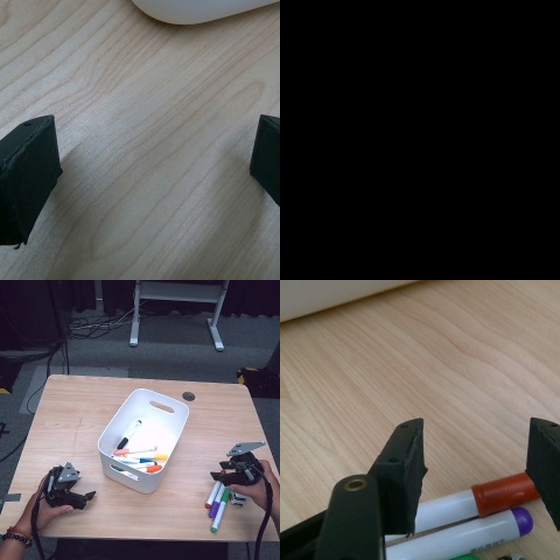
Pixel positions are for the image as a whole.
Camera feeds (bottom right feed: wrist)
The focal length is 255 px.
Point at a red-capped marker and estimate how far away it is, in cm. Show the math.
Position in the image: (503, 490)
Opposite edges: (471, 489), (477, 514)
Apparent size = √((477 − 471)² + (514 − 489)²) = 26 px
Real size ≈ 1.3 cm
Depth = focal length × real size / apparent size = 255 × 1.3 / 26 = 12.8 cm
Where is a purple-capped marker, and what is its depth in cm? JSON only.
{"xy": [483, 532], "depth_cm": 13.0}
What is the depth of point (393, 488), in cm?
7.2
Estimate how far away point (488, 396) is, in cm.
16.9
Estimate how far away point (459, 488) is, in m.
0.150
